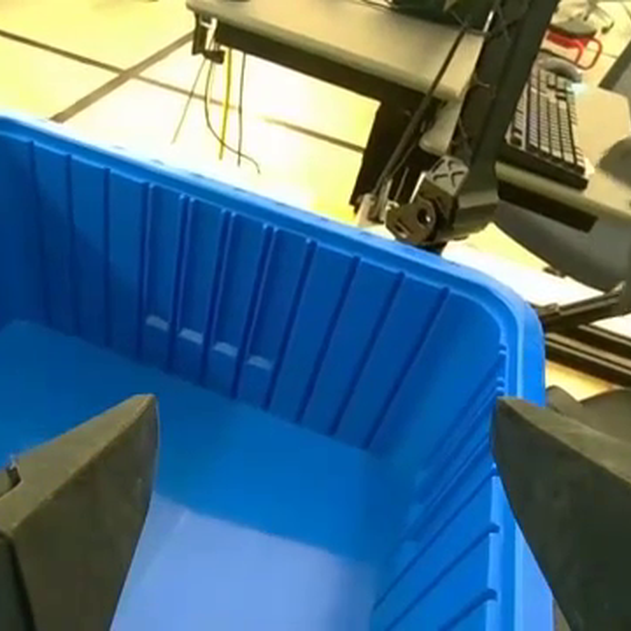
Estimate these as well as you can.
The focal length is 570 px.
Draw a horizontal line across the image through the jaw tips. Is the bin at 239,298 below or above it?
above
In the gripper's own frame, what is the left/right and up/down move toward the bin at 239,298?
4.1 cm left / 8.1 cm down
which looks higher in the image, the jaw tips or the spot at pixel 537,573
the jaw tips
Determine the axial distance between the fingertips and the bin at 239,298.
32.8 cm
